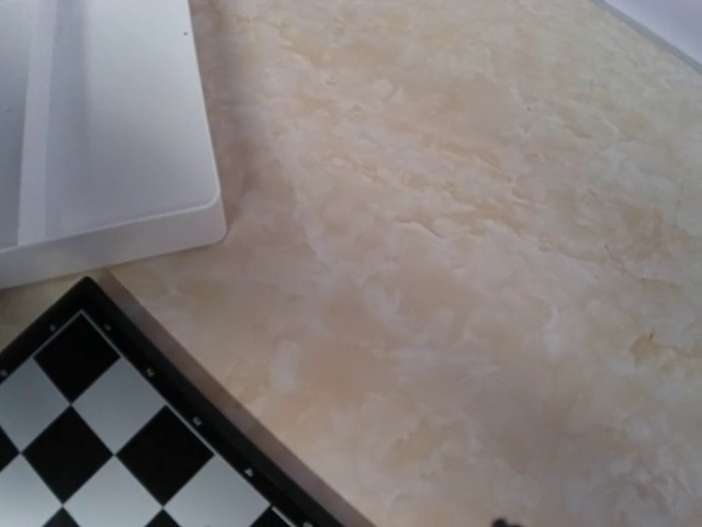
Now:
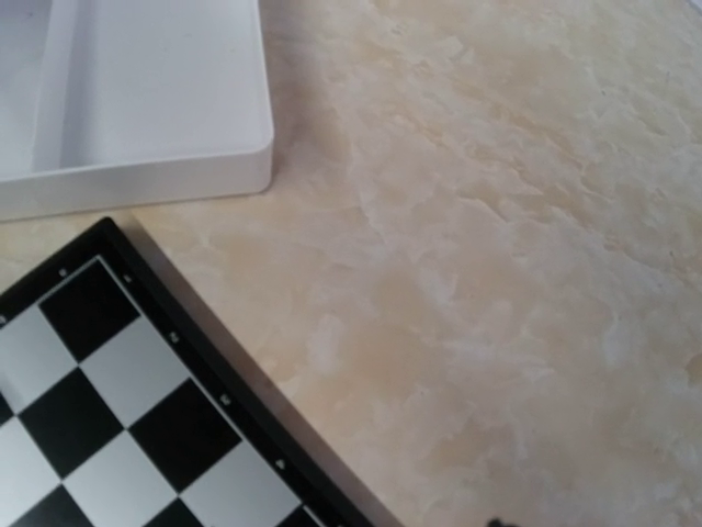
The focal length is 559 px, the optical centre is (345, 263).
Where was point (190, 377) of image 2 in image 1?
[166, 404]
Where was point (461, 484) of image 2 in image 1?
[419, 479]
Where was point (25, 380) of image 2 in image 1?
[26, 422]
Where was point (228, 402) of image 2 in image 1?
[200, 423]
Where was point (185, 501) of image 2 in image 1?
[169, 512]
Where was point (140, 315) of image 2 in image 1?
[120, 357]
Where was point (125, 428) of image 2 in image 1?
[113, 454]
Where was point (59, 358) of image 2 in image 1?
[54, 400]
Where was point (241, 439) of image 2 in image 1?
[213, 454]
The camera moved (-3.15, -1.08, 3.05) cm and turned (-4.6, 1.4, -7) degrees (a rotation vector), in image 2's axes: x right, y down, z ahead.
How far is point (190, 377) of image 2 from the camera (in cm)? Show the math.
In image 1: (166, 404)
Lens distortion: too large to triangulate
Depth by eye: about 20.8 cm
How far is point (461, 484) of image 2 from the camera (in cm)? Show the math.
In image 1: (419, 479)
Lens distortion: too large to triangulate
Depth by eye: about 22.0 cm
